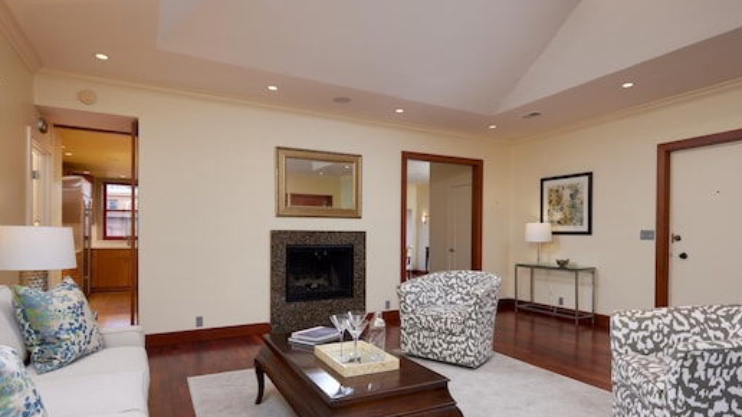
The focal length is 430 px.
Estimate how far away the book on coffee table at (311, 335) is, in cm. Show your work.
Endpoints: (288, 341), (339, 331)
Actual size ~ 32.8 cm
Apparent size = sqrt((339 - 288)**2 + (341 - 331)**2) = 52 px
Distance from the camera = focal length * actual size / apparent size = 430 * 32.8 / 52 = 271.2 cm
